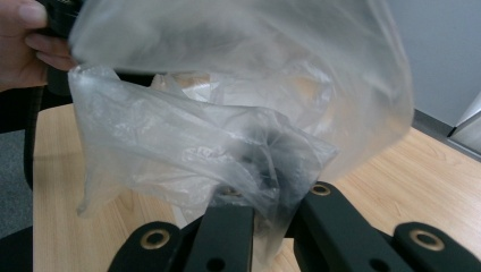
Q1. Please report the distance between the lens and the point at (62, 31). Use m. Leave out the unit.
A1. 0.180

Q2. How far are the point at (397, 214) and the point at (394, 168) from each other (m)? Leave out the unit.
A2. 0.091

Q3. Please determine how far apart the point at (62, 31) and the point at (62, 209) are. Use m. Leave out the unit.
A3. 0.217

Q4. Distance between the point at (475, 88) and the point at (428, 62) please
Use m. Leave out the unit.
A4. 0.271

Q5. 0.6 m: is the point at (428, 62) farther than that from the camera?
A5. yes

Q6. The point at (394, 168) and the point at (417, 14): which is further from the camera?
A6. point at (417, 14)

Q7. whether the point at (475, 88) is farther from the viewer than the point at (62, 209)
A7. yes

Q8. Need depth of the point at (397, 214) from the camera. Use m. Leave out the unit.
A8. 0.313

